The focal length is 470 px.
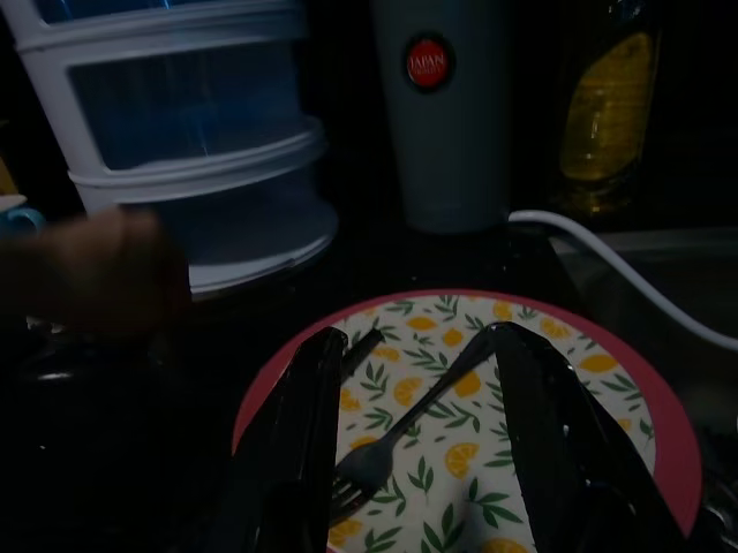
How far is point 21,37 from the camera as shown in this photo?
32.6cm

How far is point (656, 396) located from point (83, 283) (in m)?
0.283

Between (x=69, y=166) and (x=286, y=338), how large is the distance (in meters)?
0.227

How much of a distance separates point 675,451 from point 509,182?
313 mm

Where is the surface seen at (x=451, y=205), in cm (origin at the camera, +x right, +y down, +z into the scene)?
(7.4, -6.6, 44.8)

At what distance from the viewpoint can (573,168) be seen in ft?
1.556

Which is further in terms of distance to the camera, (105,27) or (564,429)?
(105,27)

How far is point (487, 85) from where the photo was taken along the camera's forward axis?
1.281ft

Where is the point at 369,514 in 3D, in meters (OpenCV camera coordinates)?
(-0.002, 0.106, 0.209)

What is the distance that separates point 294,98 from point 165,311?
0.250 meters

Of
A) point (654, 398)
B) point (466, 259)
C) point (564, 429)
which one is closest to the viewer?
point (564, 429)

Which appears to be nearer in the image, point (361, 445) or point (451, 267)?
point (361, 445)

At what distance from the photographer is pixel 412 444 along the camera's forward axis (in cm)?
24.3

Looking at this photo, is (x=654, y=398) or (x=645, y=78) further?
(x=645, y=78)

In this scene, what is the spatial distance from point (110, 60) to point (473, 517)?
34.1 cm

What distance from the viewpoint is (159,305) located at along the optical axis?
0.815 feet

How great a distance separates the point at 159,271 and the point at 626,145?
0.432 metres

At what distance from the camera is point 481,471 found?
22.4cm

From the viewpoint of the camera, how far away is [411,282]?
394 mm

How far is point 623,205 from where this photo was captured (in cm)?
48.2

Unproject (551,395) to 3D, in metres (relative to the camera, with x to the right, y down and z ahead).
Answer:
(0.029, 0.020, 0.078)

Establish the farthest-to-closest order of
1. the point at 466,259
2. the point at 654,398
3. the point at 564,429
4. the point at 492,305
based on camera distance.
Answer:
the point at 466,259, the point at 492,305, the point at 654,398, the point at 564,429

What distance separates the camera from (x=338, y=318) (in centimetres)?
32.7
